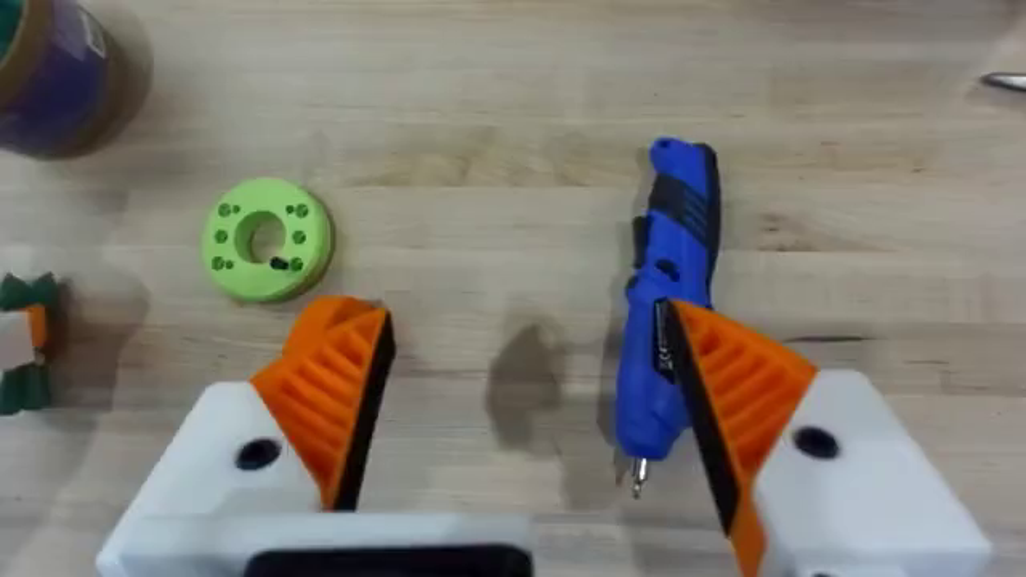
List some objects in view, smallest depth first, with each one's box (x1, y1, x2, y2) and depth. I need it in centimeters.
blue screwdriver: [616, 138, 721, 498], 36.4 cm
green plastic ring: [202, 178, 333, 301], 40.2 cm

